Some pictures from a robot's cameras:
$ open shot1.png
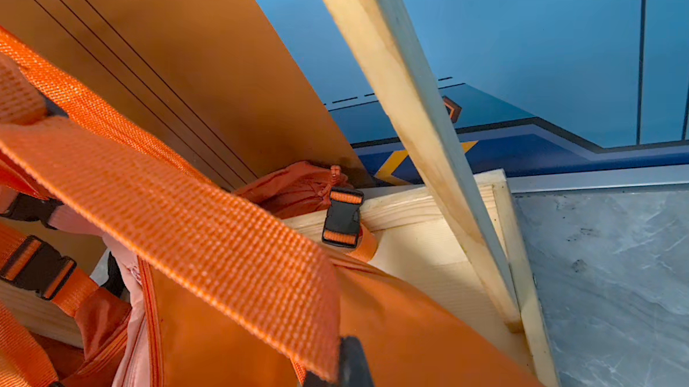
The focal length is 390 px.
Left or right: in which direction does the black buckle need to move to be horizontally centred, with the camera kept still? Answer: right
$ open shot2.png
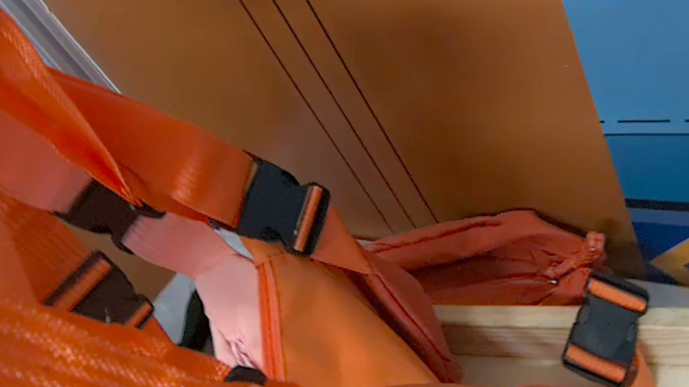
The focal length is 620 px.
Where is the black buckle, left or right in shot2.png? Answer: right
